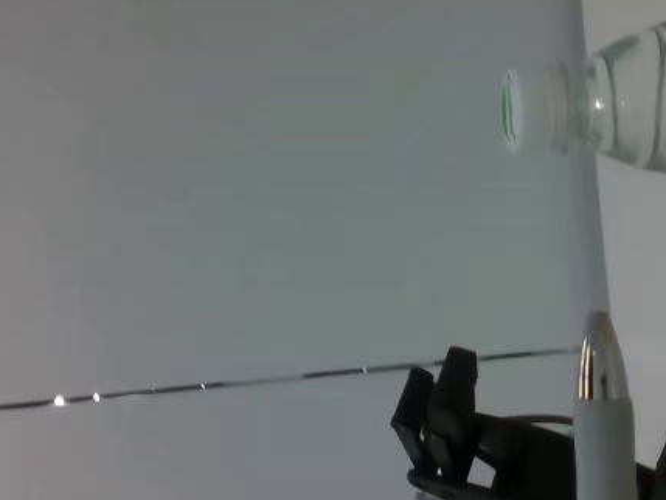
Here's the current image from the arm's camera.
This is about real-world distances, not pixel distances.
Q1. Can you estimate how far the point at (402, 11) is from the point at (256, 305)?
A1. 11.3 inches.

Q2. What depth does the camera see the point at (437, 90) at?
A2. 32.2 inches.

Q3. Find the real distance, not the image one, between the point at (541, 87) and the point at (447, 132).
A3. 19.7 inches.

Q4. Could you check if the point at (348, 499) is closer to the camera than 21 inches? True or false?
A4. False.

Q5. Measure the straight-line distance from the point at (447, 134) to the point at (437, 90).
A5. 1.6 inches.

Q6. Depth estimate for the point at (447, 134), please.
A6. 32.2 inches.

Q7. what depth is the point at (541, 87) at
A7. 12.6 inches.

